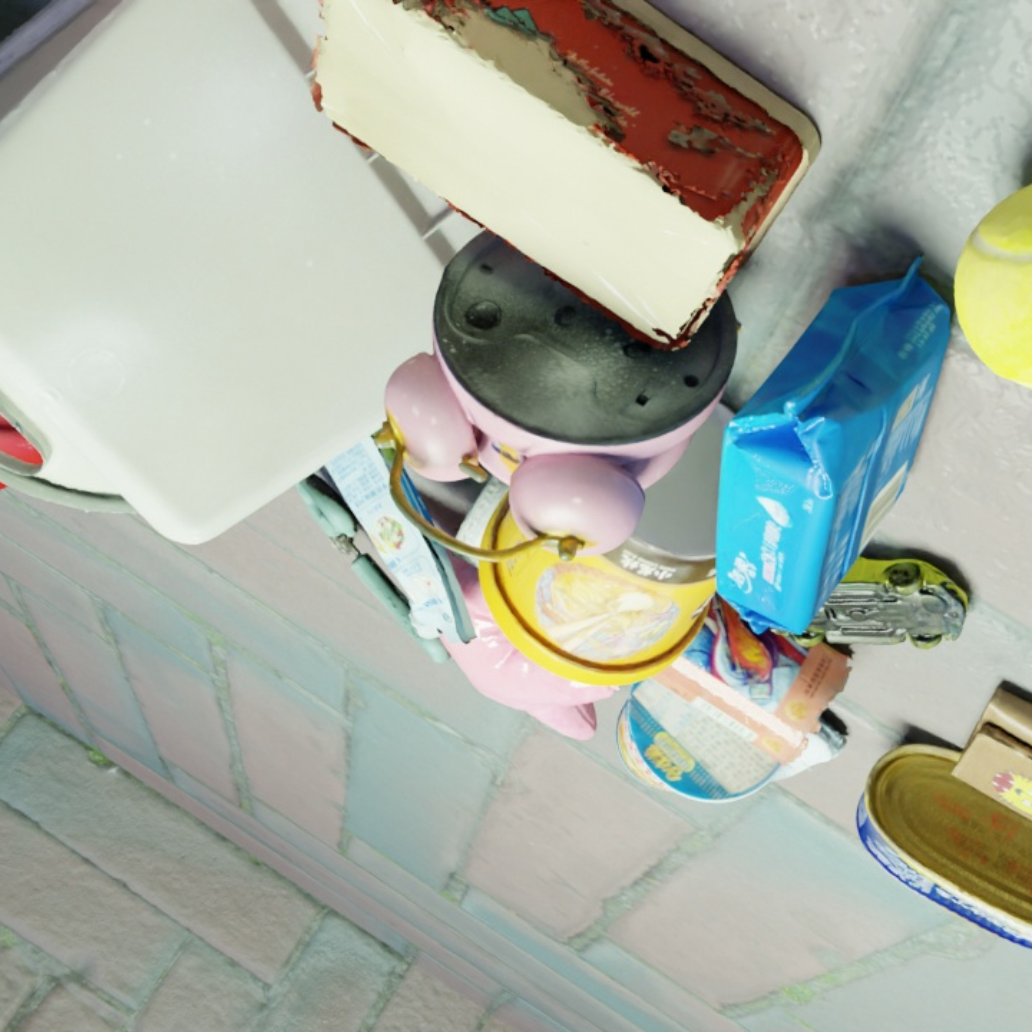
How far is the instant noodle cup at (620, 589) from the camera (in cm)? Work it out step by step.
Opposite edges: (477, 580), (729, 414)
Physical span parallel to the image plane ~ 14.2 cm
Span in the image = sqrt((729 - 477)**2 + (580 - 414)**2) = 302 px
Focal length ~ 1320 px
Distance from the camera = focal length * physical span / span in the image = 1320 * 14.2 / 302 = 62.1 cm
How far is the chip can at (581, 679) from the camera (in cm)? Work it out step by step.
Opposite edges: (447, 646), (842, 689)
Physical span parallel to the image plane ~ 21.5 cm
Span in the image = sqrt((842 - 447)**2 + (689 - 646)**2) = 397 px
Distance from the camera = focal length * physical span / span in the image = 1320 * 21.5 / 397 = 71.5 cm
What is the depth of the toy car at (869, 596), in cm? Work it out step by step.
Opposite edges: (792, 638), (968, 597)
Physical span parallel to the image plane ~ 8.7 cm
Span in the image = sqrt((968 - 792)**2 + (638 - 597)**2) = 181 px
Distance from the camera = focal length * physical span / span in the image = 1320 * 8.7 / 181 = 63.4 cm
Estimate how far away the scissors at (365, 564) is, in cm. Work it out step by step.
Opposite edges: (304, 479), (439, 663)
Physical span parallel to the image plane ~ 15.2 cm
Span in the image = sqrt((439 - 304)**2 + (663 - 479)**2) = 228 px
Distance from the camera = focal length * physical span / span in the image = 1320 * 15.2 / 228 = 88.0 cm
